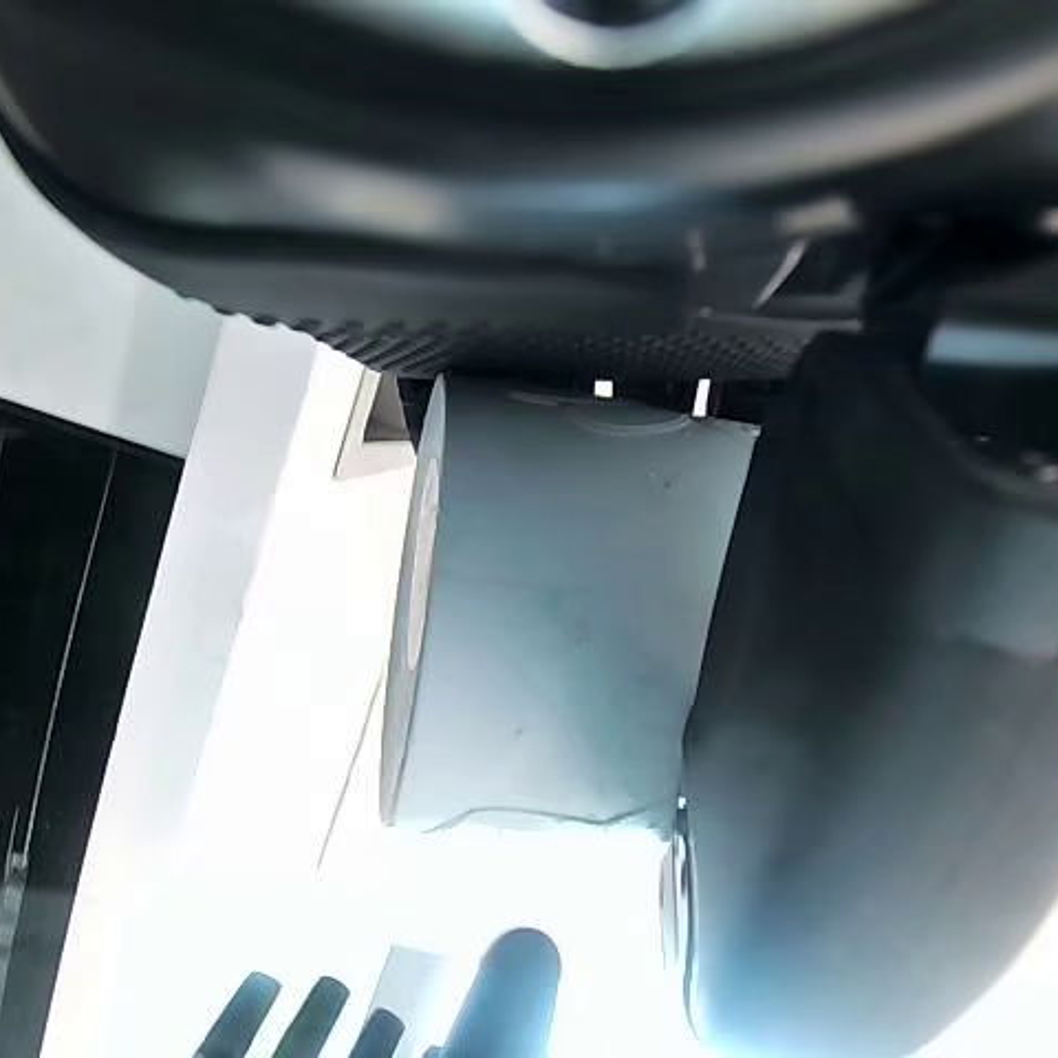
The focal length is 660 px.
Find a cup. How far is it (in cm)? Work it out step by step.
Pixel: (560, 629)
Edge pixels: (527, 816), (593, 400)
Size in pixels = sqrt((593 - 527)**2 + (816 - 400)**2) = 421 px
Real size ~ 6.0 cm
Distance = focal length * real size / size in pixels = 660 * 6.0 / 421 = 9.4 cm
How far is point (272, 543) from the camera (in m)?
0.297
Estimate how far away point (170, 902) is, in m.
0.334
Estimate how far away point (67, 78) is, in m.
0.040
